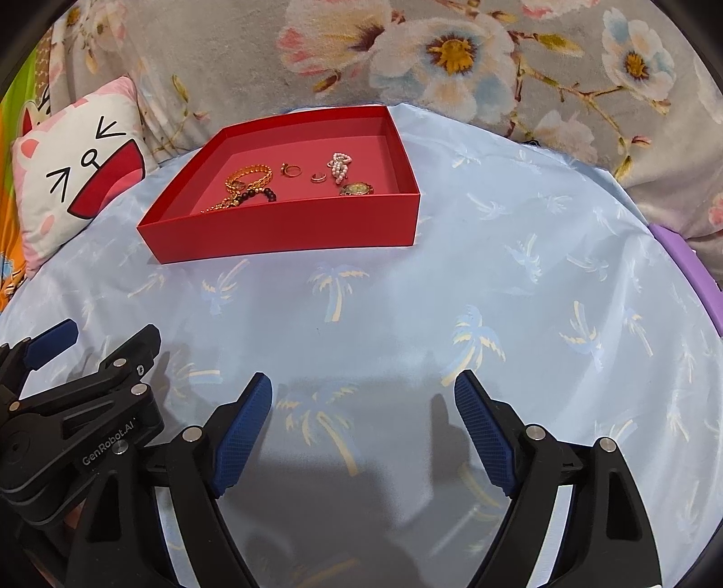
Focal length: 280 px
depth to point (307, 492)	102 mm
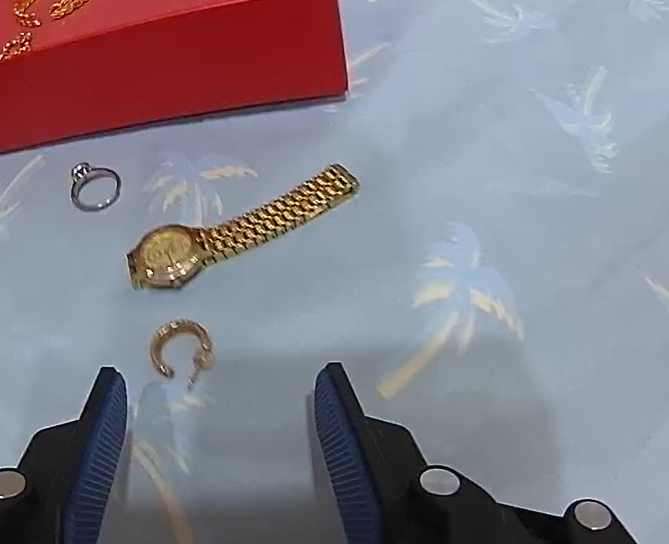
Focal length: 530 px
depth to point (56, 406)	136 mm
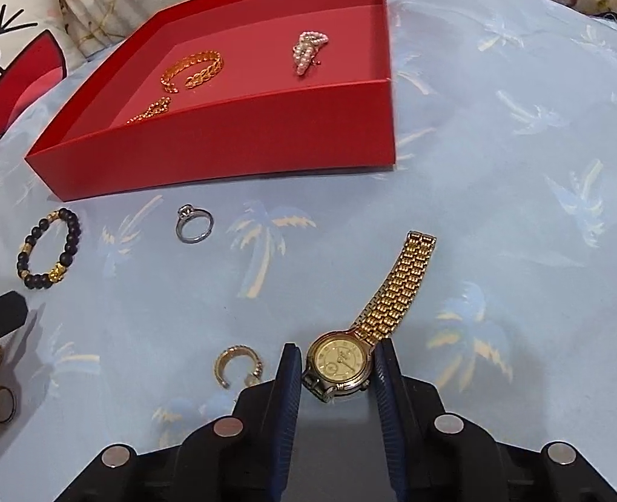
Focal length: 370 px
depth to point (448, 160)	181 mm
